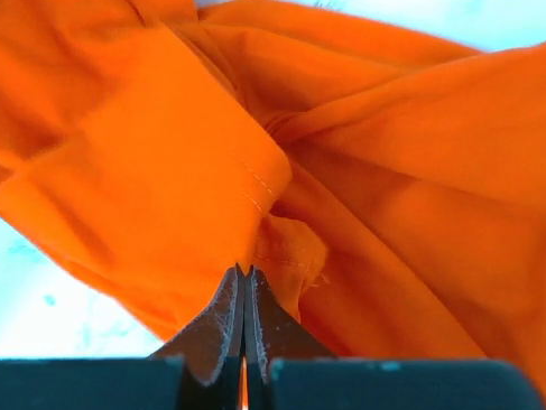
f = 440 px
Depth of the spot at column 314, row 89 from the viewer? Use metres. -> 0.198 metres
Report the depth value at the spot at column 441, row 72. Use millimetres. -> 172 millimetres
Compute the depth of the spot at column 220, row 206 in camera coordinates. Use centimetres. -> 17.0 centimetres
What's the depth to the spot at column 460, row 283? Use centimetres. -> 18.7 centimetres
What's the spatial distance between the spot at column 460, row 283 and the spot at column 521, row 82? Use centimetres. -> 8.3 centimetres
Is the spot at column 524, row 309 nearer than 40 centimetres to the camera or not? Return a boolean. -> True
